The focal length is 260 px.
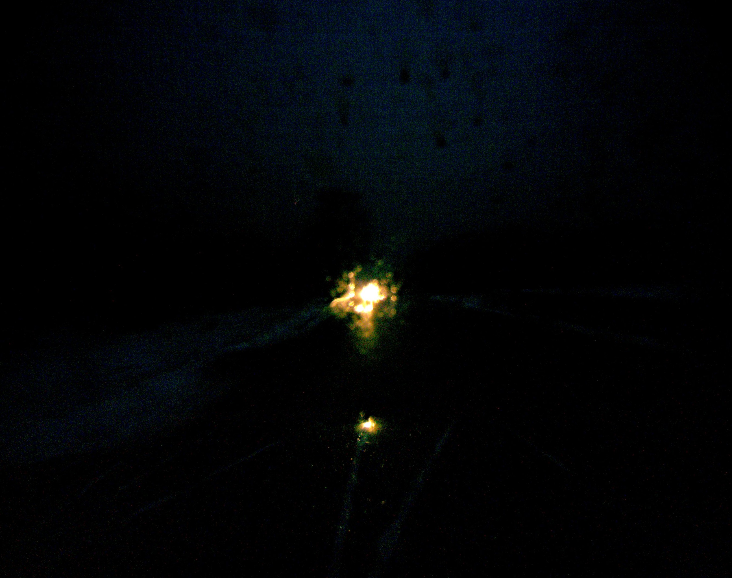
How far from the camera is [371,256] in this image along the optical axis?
37.7 m

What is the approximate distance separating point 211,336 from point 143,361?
13.0ft

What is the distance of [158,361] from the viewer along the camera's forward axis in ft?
25.8

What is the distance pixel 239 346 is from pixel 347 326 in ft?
14.0

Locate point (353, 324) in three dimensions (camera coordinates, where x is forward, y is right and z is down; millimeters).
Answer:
(11651, -651, 1503)

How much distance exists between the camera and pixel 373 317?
14.2 meters

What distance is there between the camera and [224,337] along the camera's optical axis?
11.3 metres

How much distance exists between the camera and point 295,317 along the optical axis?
16.7 meters

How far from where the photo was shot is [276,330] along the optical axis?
12.0 meters

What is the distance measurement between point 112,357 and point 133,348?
162 centimetres

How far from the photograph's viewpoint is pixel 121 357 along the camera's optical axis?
875cm

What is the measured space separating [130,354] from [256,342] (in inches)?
173

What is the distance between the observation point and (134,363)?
7.62 meters

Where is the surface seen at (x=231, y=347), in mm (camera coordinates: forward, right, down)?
(8586, -4543, 1845)

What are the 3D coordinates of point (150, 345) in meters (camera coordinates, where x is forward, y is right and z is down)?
(10.71, -9.03, 2.24)

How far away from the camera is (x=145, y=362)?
307 inches
